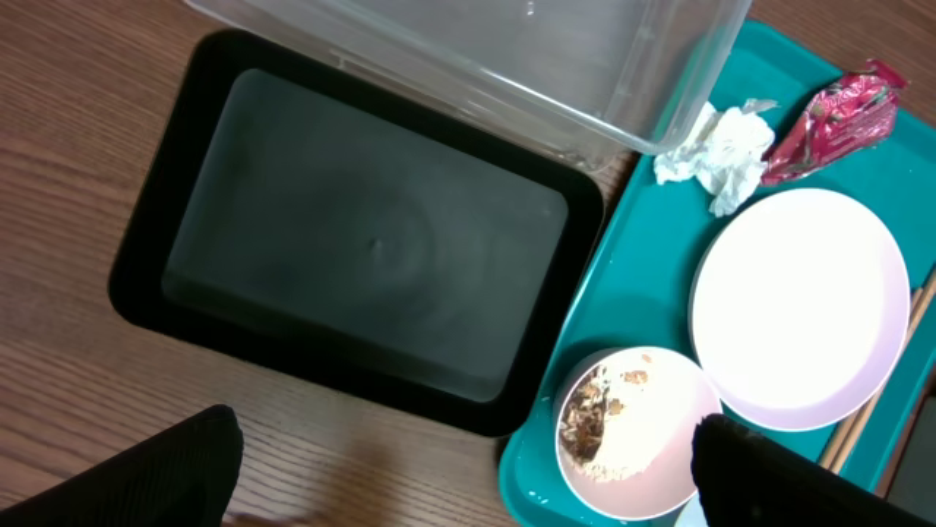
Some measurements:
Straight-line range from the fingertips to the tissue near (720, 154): 32 cm.
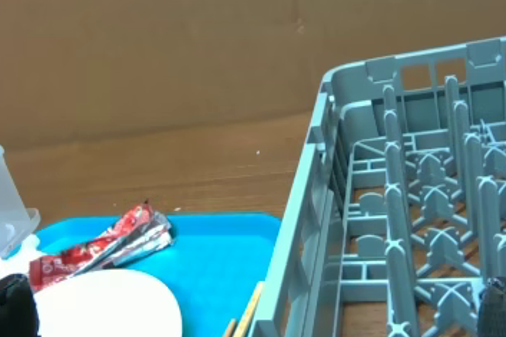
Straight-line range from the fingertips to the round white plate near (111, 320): 31 cm.
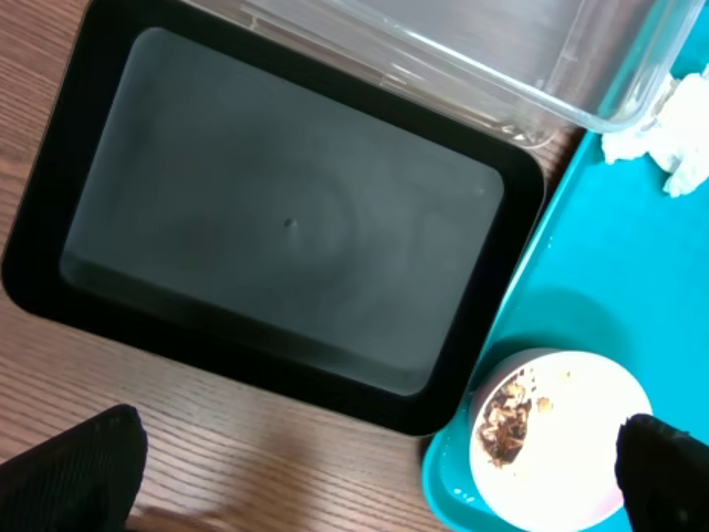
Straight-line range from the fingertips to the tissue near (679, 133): 31 cm.
